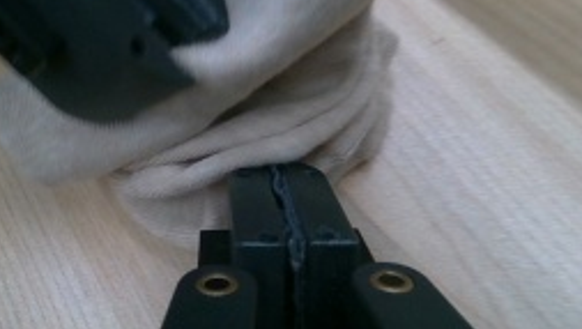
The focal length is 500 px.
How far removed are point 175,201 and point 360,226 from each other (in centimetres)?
4.3

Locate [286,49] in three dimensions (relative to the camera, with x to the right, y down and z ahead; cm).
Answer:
(-0.1, -1.9, 8.5)

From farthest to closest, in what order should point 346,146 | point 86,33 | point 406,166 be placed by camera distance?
point 406,166, point 346,146, point 86,33

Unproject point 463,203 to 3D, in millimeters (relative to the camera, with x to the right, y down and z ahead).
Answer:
(38, 9, 116)

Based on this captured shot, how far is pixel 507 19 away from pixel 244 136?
8.5 centimetres

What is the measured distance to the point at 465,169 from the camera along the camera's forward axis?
120 mm

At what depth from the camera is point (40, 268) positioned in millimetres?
116

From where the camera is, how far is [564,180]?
0.117 meters

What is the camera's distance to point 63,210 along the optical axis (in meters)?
0.121

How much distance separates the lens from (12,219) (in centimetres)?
12.1

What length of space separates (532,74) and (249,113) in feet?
0.254

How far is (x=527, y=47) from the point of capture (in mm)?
132

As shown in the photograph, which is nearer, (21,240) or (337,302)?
(337,302)

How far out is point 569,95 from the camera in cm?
12.6

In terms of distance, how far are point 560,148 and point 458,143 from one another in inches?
0.84

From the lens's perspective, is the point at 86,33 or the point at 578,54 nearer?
the point at 86,33

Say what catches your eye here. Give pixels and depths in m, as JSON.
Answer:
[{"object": "sock", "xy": [284, 120], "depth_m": 0.090}]

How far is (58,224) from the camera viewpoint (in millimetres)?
120
